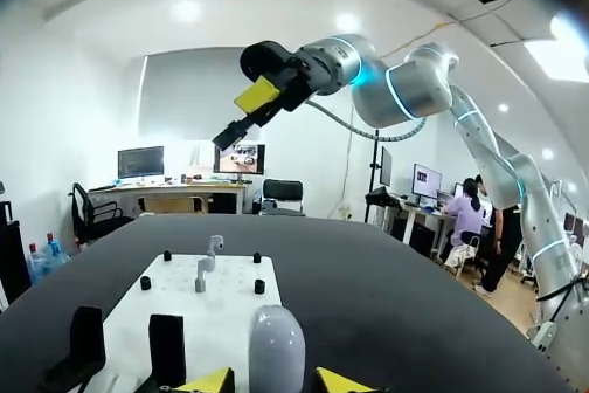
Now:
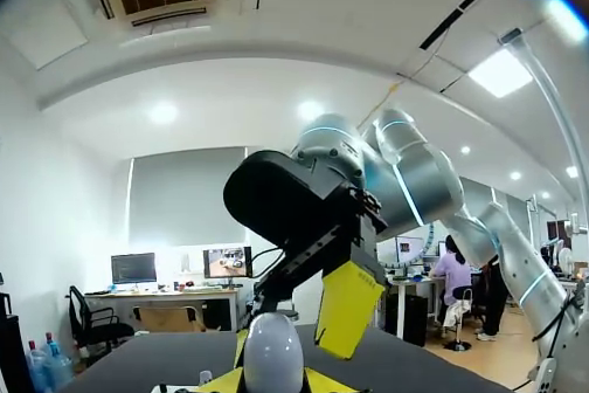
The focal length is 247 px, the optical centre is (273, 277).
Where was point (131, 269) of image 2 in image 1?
[138, 163]
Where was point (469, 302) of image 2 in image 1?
[474, 249]
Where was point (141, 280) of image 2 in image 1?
[148, 173]
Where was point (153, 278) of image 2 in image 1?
[160, 171]
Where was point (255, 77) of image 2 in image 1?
out of view
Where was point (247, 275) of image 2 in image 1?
[257, 172]
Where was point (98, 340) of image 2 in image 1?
[100, 235]
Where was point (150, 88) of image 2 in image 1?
out of view
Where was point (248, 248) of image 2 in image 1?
[262, 146]
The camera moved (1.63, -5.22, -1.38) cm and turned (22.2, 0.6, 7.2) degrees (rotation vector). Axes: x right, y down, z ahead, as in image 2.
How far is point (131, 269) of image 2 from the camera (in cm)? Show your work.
In image 1: (138, 163)
Lens distortion: too large to triangulate
Depth by eye ≈ 250.9 cm
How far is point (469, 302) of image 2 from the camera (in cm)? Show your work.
In image 1: (474, 249)
Lens distortion: too large to triangulate
Depth by eye ≈ 182.9 cm
